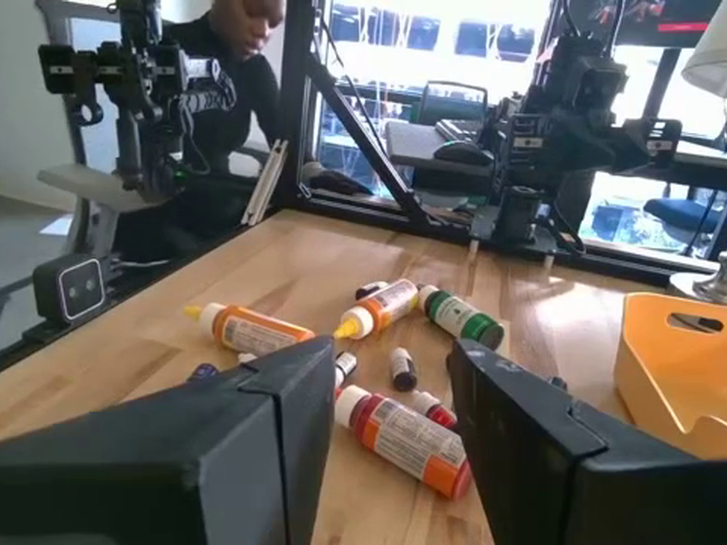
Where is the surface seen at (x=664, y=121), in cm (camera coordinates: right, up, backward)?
(32.2, 16.2, -53.2)

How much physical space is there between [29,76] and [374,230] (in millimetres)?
2739

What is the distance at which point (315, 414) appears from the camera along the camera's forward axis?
85mm

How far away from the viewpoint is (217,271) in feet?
1.795

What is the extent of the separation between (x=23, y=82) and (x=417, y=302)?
2.983 metres

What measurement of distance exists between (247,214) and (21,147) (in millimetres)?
2761

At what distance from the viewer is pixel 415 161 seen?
3.338 feet

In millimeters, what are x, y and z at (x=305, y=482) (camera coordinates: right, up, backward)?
(-9, -33, -77)

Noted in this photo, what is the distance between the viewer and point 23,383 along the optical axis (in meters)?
0.339

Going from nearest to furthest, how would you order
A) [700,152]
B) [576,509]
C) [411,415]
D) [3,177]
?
1. [576,509]
2. [411,415]
3. [700,152]
4. [3,177]

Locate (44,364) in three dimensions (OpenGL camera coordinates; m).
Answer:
(-0.240, -0.069, -0.361)

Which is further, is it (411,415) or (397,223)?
(397,223)

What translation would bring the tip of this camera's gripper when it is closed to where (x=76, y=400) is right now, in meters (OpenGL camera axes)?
(-0.206, -0.069, -0.222)

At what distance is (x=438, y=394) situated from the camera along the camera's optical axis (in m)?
0.397

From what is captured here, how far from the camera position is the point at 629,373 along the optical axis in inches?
16.08

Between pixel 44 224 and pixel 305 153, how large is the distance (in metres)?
2.548

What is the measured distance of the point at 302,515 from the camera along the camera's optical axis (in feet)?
0.245

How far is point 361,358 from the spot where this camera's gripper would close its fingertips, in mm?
325

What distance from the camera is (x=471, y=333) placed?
44.8 centimetres

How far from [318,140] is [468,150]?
38.3 centimetres

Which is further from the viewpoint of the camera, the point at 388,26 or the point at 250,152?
the point at 388,26

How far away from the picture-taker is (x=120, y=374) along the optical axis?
0.363 m

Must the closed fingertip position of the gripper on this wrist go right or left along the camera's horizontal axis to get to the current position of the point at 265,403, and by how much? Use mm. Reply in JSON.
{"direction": "left", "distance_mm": 21}

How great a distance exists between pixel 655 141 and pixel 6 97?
3.187 metres

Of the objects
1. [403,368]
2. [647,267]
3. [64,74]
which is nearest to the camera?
[403,368]

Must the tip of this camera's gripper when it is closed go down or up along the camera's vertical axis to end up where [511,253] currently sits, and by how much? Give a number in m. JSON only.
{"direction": "up", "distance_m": 0.046}

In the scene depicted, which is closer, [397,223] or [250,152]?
[397,223]
